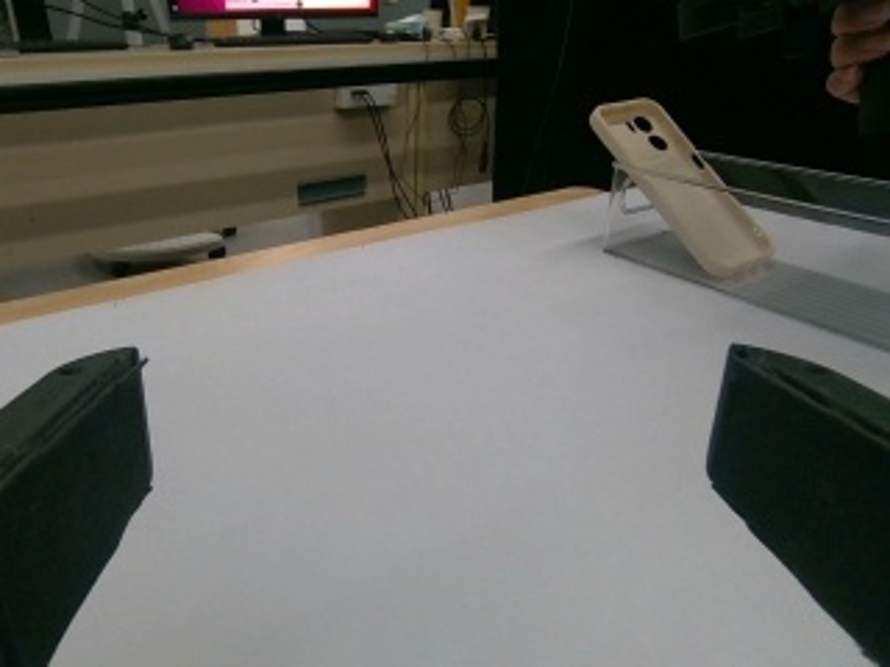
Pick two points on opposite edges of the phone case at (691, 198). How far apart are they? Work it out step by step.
Physical size ≈ 17.3 cm
Edges: (612, 103), (750, 270)
Size in pixels = √((750 - 612)² + (270 - 103)²) = 217 px
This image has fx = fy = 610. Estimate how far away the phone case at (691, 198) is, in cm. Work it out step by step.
Depth = focal length × physical size / size in pixels = 610 × 17.3 / 217 = 48.6 cm
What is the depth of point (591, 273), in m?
0.461
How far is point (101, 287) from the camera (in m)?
0.502
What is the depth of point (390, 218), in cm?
185.8
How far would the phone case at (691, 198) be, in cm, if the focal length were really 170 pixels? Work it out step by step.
Depth = focal length × physical size / size in pixels = 170 × 17.3 / 217 = 13.6 cm
